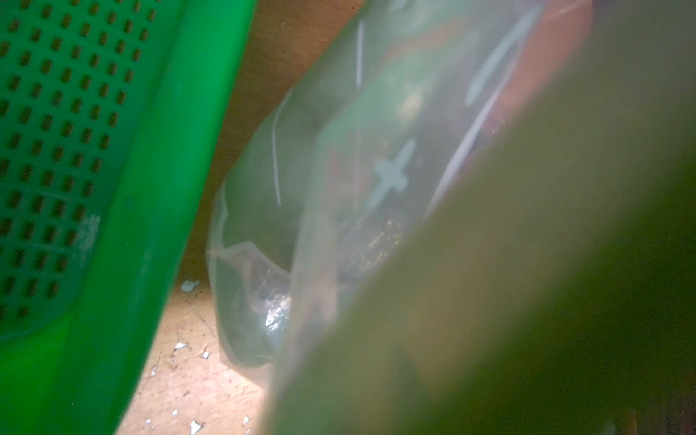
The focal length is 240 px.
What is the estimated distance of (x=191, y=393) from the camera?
143 millimetres

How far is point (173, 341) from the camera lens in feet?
0.457

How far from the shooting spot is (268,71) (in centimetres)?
16.6

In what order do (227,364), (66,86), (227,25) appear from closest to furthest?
(227,25)
(66,86)
(227,364)

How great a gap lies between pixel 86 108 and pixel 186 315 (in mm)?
111

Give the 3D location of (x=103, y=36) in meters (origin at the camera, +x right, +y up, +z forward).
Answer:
(-0.128, 0.087, 0.123)

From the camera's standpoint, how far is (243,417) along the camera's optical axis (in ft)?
0.513

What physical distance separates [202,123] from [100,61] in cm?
11.4

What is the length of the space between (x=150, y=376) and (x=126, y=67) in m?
0.156

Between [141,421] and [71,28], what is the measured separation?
0.191 metres

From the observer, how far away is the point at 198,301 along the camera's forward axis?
0.145 m

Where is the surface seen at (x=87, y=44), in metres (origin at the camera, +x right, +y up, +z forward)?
(-0.133, 0.082, 0.121)

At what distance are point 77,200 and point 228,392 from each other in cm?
12.8

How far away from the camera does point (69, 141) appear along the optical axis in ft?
0.385

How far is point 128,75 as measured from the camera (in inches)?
5.05

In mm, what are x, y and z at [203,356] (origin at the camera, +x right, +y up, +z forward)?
(-92, -77, 147)

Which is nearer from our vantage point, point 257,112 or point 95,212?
point 95,212

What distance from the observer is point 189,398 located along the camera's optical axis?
143 millimetres

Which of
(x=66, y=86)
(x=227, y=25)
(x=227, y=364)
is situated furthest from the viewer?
(x=227, y=364)

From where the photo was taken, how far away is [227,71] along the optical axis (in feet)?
0.228

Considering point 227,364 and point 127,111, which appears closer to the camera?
point 127,111

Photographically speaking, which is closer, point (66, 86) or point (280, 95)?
point (66, 86)

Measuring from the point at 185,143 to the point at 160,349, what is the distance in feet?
0.422
